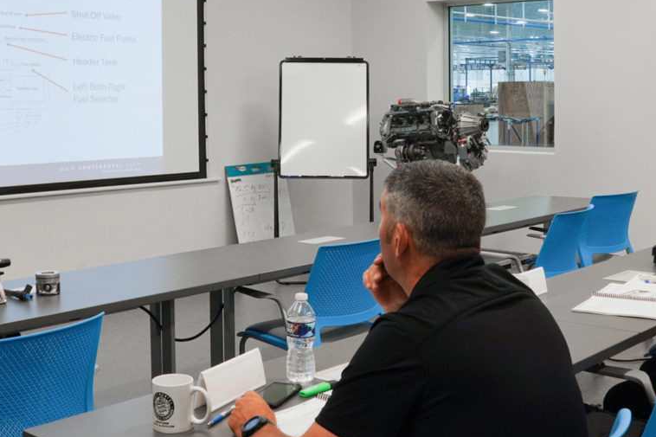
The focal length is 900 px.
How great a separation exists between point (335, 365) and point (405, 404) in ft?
2.64

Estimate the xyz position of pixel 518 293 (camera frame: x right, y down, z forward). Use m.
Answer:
(0.34, 0.13, 1.61)

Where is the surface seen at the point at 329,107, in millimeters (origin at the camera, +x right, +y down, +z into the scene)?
(11, -896, 7227)

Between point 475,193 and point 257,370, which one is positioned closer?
point 475,193

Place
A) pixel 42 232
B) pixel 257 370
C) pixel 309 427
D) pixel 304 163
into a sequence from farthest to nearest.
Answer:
1. pixel 304 163
2. pixel 42 232
3. pixel 257 370
4. pixel 309 427

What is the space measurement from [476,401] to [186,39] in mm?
5696

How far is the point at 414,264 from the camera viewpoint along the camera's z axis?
1683 millimetres

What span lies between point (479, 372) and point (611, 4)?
5726 millimetres

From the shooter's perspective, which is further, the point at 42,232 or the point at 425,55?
the point at 425,55

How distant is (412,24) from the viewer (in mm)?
7692

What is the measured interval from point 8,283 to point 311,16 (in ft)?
16.3

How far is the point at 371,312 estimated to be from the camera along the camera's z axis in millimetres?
3742

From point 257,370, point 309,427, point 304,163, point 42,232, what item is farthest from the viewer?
point 304,163

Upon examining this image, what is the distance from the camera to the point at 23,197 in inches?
232

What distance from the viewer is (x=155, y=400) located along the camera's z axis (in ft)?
6.16

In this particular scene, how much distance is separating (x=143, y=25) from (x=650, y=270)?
4235mm

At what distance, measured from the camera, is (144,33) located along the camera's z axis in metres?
6.49

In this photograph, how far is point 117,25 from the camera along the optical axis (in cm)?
631

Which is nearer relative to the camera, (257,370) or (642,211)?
(257,370)

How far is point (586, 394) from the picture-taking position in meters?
4.23

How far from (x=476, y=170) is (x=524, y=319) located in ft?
19.2

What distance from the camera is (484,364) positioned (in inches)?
58.2

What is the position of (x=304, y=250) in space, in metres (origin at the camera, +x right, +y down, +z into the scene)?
(-0.10, 0.14, 3.99)
